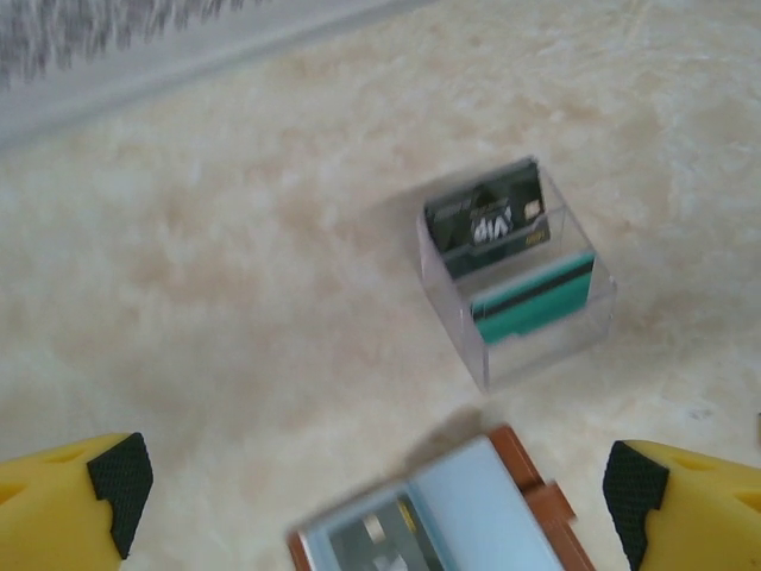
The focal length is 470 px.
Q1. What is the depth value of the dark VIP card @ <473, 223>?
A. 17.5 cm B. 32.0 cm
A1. B. 32.0 cm

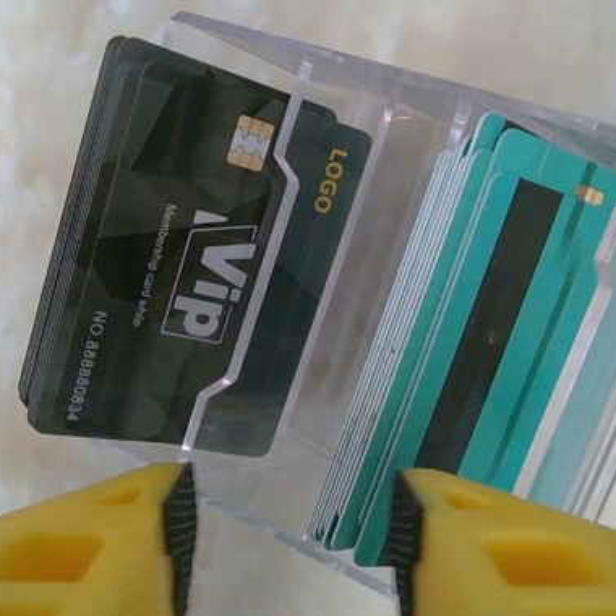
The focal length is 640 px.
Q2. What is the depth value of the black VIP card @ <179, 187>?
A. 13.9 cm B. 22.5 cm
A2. A. 13.9 cm

